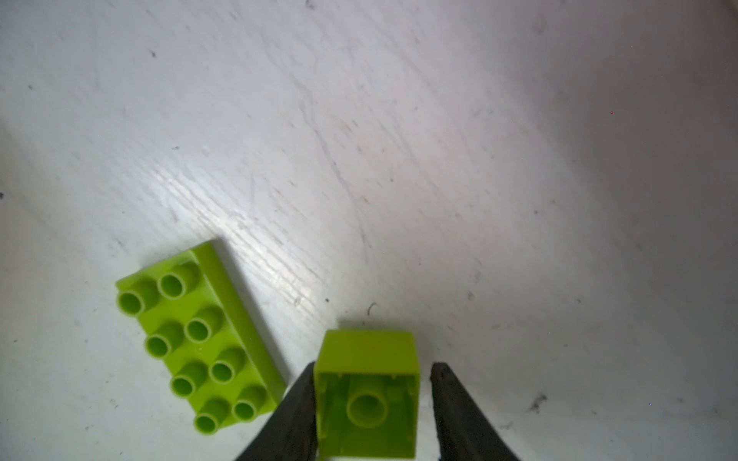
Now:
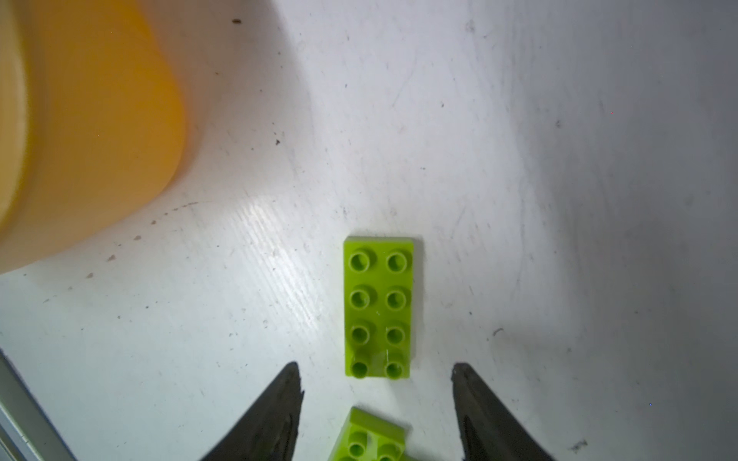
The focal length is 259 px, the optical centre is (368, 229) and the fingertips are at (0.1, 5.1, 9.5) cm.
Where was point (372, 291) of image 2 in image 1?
[174, 327]
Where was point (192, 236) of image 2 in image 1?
out of view
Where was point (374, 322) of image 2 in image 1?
[196, 364]
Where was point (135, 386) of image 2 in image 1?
out of view
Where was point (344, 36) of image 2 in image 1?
out of view
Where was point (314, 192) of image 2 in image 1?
[75, 235]
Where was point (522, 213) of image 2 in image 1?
[325, 148]
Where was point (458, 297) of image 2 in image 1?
[302, 286]
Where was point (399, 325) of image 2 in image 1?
[218, 357]
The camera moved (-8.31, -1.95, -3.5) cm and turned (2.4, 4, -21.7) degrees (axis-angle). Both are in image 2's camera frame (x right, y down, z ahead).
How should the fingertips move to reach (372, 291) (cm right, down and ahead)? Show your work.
Same point in image 1: (174, 327)
Lens distortion: small
Corrected for the turn = (174, 327) rotated by (-2.4, -4, 21.7) degrees = (115, 257)
Disparity in x = 115 − 372 = -257 px
Pixels from centre = 115 − 368 = -253 px
Depth = (focal length × move right − pixels from centre × move ahead) / disparity = (259 × (-8.31) − (-253) × (-3.5)) / (-257) = (-2152.29 − 885.5) / (-257) = -3037.79 / (-257) = 11.8 cm
Right of the camera ≈ 0.2 cm
Down from the camera ≈ 2.6 cm
Offset = (right, down, depth) − fingertips = (0.2, 2.6, 11.8) − (0.1, 5.1, 9.5) = (0.1, -2.5, 2.3) cm
Between the fingers? no
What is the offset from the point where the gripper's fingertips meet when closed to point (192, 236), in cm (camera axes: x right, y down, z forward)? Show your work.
Same point in image 1: out of view, so can't triangulate
Estimated depth ≈ 13.0 cm
Right of the camera = (x − centre x) × depth / focal length = (192 − 368) × 13.0 / 259 = -8.8 cm
Down from the camera = (y − centre y) × depth / focal length = (236 − 229) × 13.0 / 259 = 0.4 cm
Offset = (right, down, depth) − fingertips = (-8.8, 0.4, 13.0) − (0.1, 5.1, 9.5) = (-8.9, -4.7, 3.5) cm
Between the fingers? no
